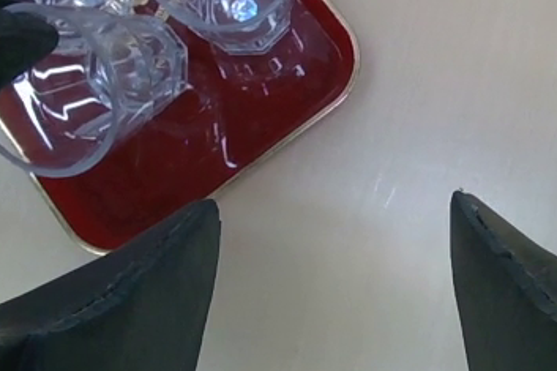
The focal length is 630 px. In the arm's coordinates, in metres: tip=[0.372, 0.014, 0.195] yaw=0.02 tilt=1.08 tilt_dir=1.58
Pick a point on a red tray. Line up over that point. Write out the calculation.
Red tray: at (231, 122)
Going straight down, the gripper lands at: (340, 236)
Error right in the image ≈ -0.055 m
Error up in the image ≈ 0.056 m
Image right, in the arm's axes = (cos(yaw), sin(yaw)) = (cos(0.02), sin(0.02)) = (1.000, 0.020)
Image up, in the arm's axes = (-sin(yaw), cos(yaw)) = (-0.020, 1.000)
Move = error right × image right + error up × image up = -0.055 × (1.000, 0.020) + 0.056 × (-0.020, 1.000) = (-0.056, 0.055) m
Goal = tip + move = (0.372, 0.014) + (-0.056, 0.055) = (0.316, 0.069) m
Distance to move = √((-0.056)² + 0.055²) = 0.078 m
Already lined up (within 0.02 m)? 0.078 ≥ 0.02, so no
